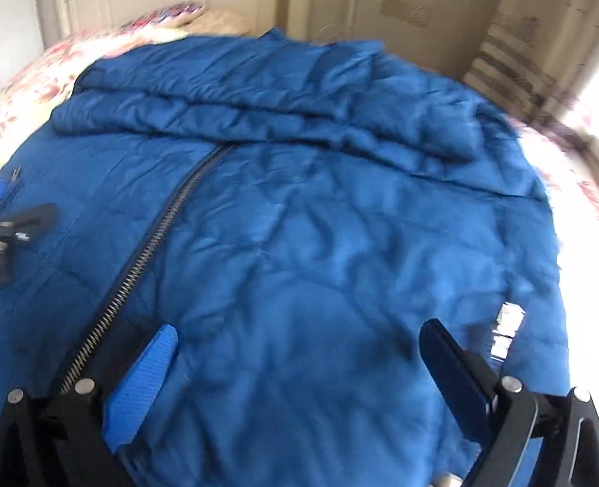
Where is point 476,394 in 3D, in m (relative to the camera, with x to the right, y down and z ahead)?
(0.050, 0.043, 0.064)

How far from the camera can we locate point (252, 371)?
102mm

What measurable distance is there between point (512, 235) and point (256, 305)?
0.16 metres

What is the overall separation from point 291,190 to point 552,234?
18.7cm

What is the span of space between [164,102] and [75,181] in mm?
93

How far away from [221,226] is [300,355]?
0.07 meters

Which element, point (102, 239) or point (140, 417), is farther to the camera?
point (102, 239)

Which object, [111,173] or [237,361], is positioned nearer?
[237,361]

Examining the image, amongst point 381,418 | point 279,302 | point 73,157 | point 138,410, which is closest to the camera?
point 138,410

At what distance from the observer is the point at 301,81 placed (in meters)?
0.18

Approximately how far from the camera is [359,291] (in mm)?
125

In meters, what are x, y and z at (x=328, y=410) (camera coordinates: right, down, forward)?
(0.011, 0.062, 0.097)

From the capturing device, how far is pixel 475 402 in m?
0.06

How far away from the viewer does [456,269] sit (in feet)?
0.44

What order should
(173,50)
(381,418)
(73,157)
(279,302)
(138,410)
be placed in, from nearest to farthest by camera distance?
(138,410), (381,418), (279,302), (73,157), (173,50)

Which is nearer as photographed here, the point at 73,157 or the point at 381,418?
the point at 381,418

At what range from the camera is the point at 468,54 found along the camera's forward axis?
75.4 centimetres

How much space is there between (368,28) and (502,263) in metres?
1.03

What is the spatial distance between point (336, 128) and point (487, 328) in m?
0.14

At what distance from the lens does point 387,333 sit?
0.12 metres

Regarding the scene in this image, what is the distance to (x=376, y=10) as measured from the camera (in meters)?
0.76

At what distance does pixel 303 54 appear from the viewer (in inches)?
8.25

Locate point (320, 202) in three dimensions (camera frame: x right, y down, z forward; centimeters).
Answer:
(1.1, -2.1, 15.2)
